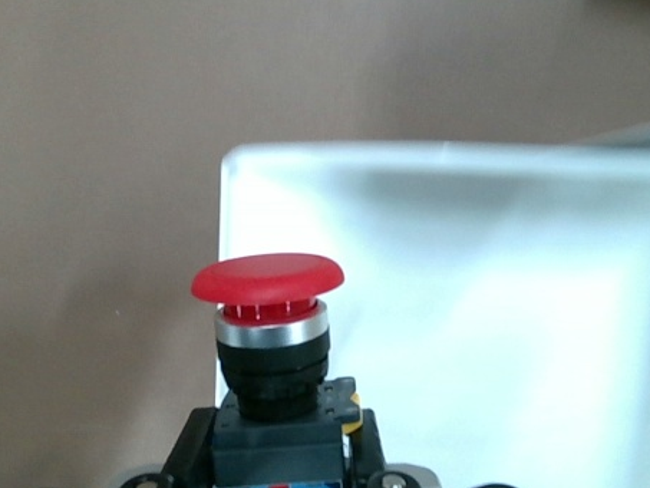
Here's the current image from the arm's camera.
Find the red cap and give the pixel.

(267,279)

